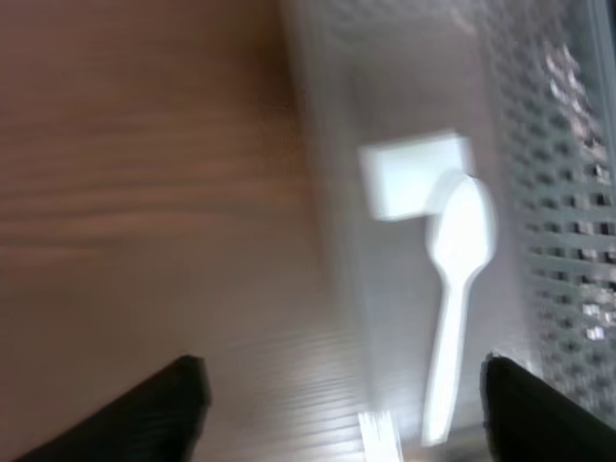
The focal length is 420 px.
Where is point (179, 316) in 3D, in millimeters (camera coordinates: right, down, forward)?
(-79, 53, 265)

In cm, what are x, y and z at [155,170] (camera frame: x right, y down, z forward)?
(-9.3, -3.7, 26.3)

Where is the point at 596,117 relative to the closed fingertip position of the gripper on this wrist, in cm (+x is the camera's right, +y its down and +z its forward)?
(12.0, -8.4, 7.8)

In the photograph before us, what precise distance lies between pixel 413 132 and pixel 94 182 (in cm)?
20.0

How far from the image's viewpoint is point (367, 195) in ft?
0.85

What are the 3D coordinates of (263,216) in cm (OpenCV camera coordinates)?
(-2.7, -0.9, 26.2)

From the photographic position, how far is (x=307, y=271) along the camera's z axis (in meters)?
0.26

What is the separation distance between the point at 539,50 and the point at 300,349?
216mm

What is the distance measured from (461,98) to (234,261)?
175mm

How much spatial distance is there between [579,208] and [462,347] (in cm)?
11.1

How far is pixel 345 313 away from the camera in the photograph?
26.1cm

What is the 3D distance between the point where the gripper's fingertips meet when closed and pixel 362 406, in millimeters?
186

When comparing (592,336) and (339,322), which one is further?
(339,322)

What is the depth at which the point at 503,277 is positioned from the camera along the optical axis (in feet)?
0.84

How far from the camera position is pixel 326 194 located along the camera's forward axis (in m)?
0.26

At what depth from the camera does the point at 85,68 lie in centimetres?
26.4

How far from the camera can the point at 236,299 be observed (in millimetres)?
263

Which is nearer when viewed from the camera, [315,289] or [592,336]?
[592,336]

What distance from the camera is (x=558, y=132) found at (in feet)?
0.66

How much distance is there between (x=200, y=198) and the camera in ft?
0.86

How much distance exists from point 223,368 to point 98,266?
3.95 inches

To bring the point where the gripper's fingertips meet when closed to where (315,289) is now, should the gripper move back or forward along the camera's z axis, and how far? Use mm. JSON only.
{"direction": "forward", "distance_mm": 167}

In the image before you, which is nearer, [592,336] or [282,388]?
[592,336]

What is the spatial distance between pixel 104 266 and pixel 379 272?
0.17m

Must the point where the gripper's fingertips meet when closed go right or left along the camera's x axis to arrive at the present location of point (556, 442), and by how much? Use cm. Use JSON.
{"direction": "right", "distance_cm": 3.2}
